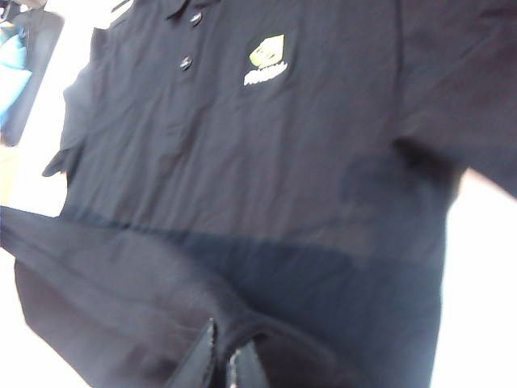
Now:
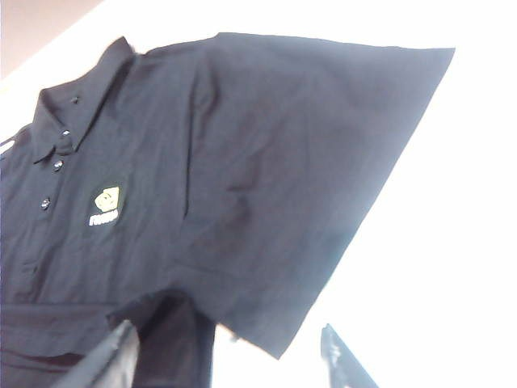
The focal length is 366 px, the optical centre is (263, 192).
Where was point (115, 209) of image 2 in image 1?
[282, 62]
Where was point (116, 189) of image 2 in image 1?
[280, 39]
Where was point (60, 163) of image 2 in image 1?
[199, 16]
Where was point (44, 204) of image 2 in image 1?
[184, 62]
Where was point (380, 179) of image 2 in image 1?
out of view
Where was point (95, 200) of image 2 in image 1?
[251, 55]
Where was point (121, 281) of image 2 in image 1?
[298, 142]
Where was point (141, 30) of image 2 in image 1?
out of view
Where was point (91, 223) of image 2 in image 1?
[248, 81]
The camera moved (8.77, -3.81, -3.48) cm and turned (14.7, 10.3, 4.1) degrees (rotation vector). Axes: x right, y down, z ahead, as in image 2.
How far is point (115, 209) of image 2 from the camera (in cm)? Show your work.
In image 1: (282, 62)
Lens distortion: small
Without the rotation = (282, 62) rotated by (-14.7, -10.3, -4.1) degrees = (211, 162)
Disparity in x = 211 - 115 = 96 px
Pixels from centre = 211 - 263 = -52 px
Depth = (focal length × move right - pixels from centre × move ahead) / disparity = (366 × 8.77 - (-52) × (-3.48)) / 96 = (3209.82 - 180.96) / 96 = 3028.86 / 96 = 31.6 cm
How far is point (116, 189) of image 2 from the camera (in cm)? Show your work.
In image 1: (280, 39)
Lens distortion: small
Without the rotation = (280, 39) rotated by (-14.7, -10.3, -4.1) degrees = (208, 141)
Disparity in x = 208 - 116 = 92 px
Pixels from centre = 208 - 263 = -55 px
Depth = (focal length × move right - pixels from centre × move ahead) / disparity = (366 × 8.77 - (-55) × (-3.48)) / 92 = (3209.82 - 191.4) / 92 = 3018.42 / 92 = 32.8 cm
